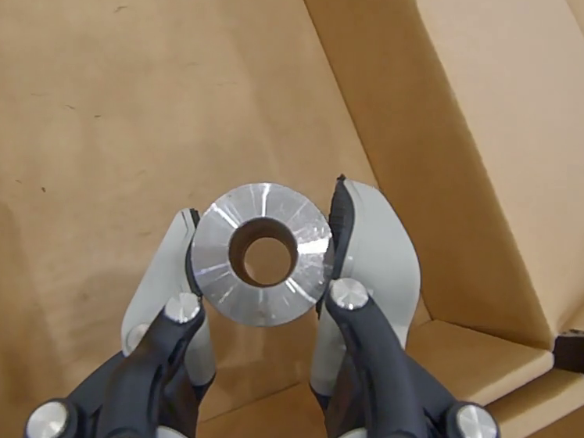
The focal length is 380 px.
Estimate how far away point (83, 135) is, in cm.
17.5
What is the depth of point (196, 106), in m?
0.183
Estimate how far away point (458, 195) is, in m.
0.139
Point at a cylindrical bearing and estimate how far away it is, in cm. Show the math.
Position in the image: (248, 213)
Opposite edges: (261, 183), (261, 325)
Apparent span = 325 − 183 = 142 px
Physical span ≈ 4.2 cm
Depth = focal length × physical span / apparent span = 380 × 4.2 / 142 = 11.2 cm
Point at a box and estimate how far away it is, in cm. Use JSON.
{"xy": [39, 55], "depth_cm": 17.7}
